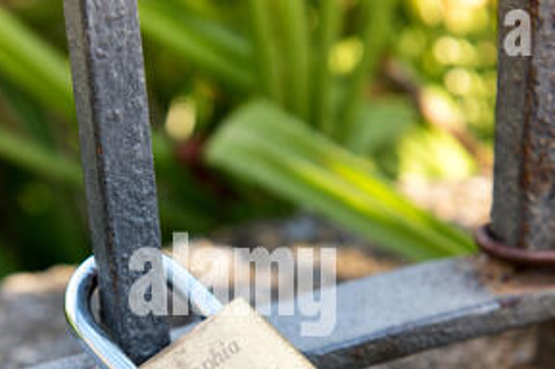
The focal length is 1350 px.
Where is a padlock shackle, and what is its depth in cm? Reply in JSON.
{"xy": [95, 331], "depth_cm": 31.1}
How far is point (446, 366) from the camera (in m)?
0.43
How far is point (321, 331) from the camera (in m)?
0.35
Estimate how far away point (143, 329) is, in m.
0.32
